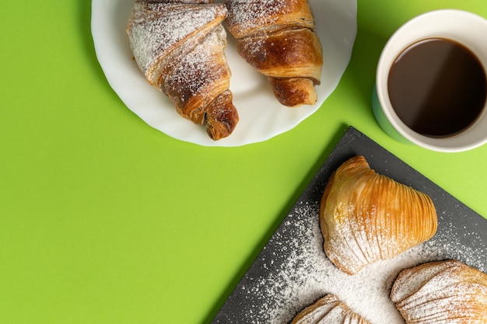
The black coffee in cup at (437, 87) has a width of 7 centimeters.
